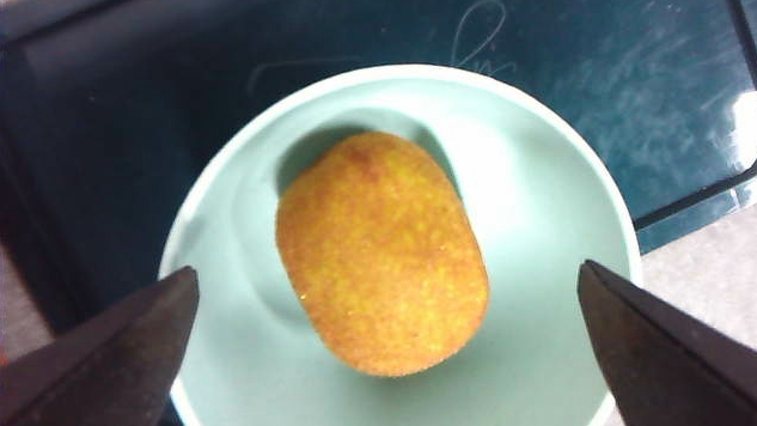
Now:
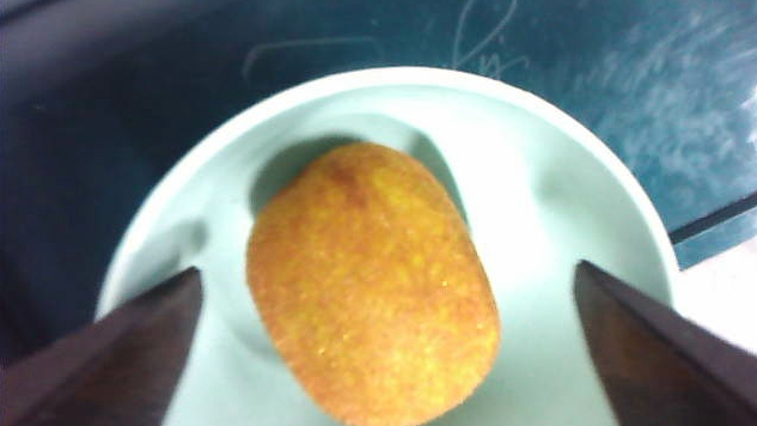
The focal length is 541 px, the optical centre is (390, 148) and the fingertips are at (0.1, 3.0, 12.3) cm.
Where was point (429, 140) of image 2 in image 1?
[431, 132]
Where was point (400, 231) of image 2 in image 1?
[407, 202]
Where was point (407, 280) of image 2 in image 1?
[412, 243]
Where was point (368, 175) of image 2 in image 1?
[381, 156]
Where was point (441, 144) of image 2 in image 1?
[440, 135]
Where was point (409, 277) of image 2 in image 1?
[414, 240]
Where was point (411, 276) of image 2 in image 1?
[415, 239]
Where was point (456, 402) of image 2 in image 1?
[451, 351]
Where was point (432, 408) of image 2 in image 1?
[431, 354]
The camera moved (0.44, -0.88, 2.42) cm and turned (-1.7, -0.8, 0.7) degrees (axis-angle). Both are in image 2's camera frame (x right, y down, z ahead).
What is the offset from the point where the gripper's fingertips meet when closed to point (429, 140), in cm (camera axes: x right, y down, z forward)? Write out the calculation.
Match in image 1: (431, 132)
Lens distortion: small
With the camera's turn undone = (431, 132) rotated by (1.7, 0.8, -0.7) degrees = (438, 115)
Disparity in y = 115 - 140 = -25 px
Pixels from centre = 115 - 148 = -33 px
Depth = (focal length * move down - pixels from centre * move ahead) / disparity = (541 * (-0.88) - (-33) * 2.42) / (-25) = (-476.08 - (-79.86)) / (-25) = -396.22 / (-25) = 15.8 cm
Right of the camera = (x - centre x) * depth / focal length = (429 - 390) * 15.8 / 541 = 1.1 cm
Down from the camera = (y - centre y) * depth / focal length = (140 - 148) * 15.8 / 541 = -0.2 cm
Offset = (right, down, depth) - fingertips = (1.1, -0.2, 15.8) - (0.1, 3.0, 12.3) = (1.0, -3.2, 3.5) cm
If I closed now, would that point be between the fingertips? no
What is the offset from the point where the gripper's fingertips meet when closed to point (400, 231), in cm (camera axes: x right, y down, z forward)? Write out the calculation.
Match in image 1: (407, 202)
Lens distortion: small
With the camera's turn undone = (407, 202) rotated by (1.7, 0.8, -0.7) degrees = (415, 186)
Disparity in y = 186 - 231 = -45 px
Pixels from centre = 186 - 148 = 38 px
Depth = (focal length * move down - pixels from centre * move ahead) / disparity = (541 * (-0.88) - 38 * 2.42) / (-45) = (-476.08 - 91.96) / (-45) = -568.04 / (-45) = 12.6 cm
Right of the camera = (x - centre x) * depth / focal length = (400 - 390) * 12.6 / 541 = 0.2 cm
Down from the camera = (y - centre y) * depth / focal length = (231 - 148) * 12.6 / 541 = 1.9 cm
Offset = (right, down, depth) - fingertips = (0.2, 1.9, 12.6) - (0.1, 3.0, 12.3) = (0.1, -1.1, 0.3) cm
If I closed now, would that point be between the fingertips? maybe
